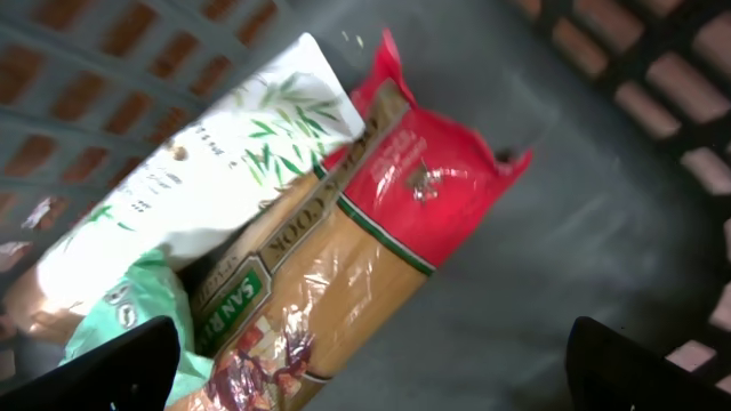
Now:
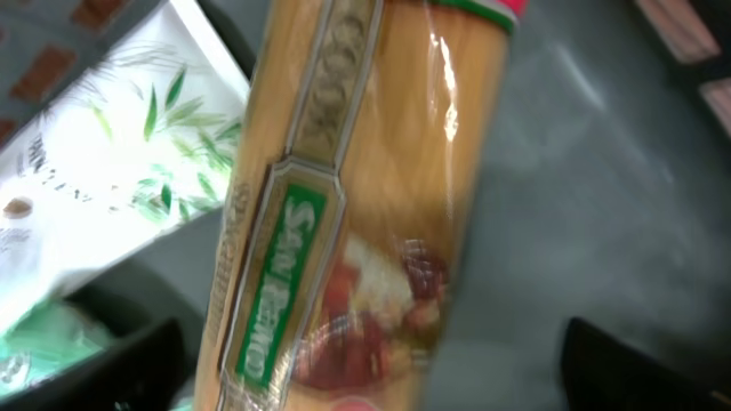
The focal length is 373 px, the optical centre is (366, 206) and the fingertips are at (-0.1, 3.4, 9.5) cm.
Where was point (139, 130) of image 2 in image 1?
[259, 104]
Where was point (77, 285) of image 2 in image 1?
[190, 253]
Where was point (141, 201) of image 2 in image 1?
[250, 155]
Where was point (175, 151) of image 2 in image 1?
[278, 116]
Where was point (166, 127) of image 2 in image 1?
[276, 106]
